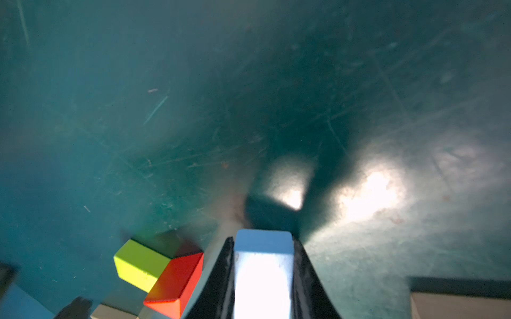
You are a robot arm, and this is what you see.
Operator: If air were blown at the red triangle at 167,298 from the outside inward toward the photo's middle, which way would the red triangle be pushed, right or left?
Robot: right
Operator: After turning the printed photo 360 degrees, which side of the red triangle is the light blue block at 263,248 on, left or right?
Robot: right
